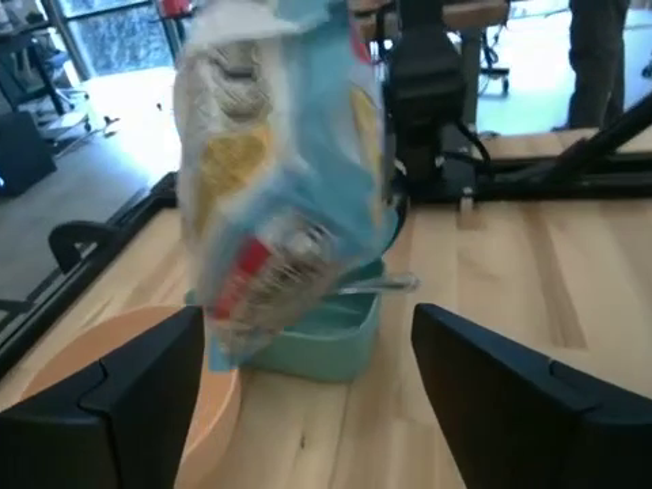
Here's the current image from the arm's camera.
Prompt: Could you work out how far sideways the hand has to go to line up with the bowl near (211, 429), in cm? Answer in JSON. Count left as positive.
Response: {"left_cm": 4.6}

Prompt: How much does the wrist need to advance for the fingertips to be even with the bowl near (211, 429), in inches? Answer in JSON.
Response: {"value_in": 3.8}

